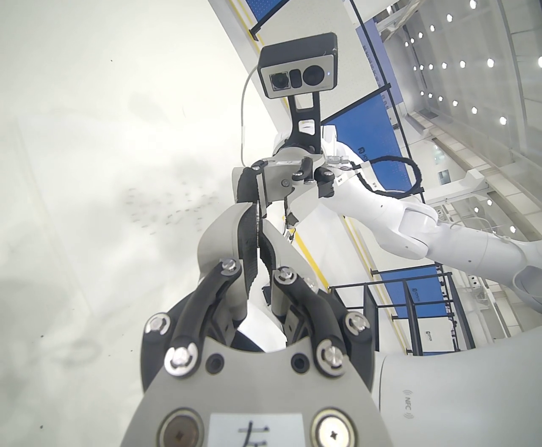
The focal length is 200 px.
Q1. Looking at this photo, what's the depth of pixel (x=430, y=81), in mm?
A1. 5261

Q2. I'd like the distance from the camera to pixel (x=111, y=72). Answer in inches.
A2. 9.8

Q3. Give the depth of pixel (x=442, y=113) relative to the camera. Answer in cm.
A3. 540.5

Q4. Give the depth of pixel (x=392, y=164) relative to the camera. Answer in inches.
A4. 111.3

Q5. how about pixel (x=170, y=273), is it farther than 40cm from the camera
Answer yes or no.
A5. No.

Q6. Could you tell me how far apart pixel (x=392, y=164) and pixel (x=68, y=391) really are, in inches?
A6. 137.1

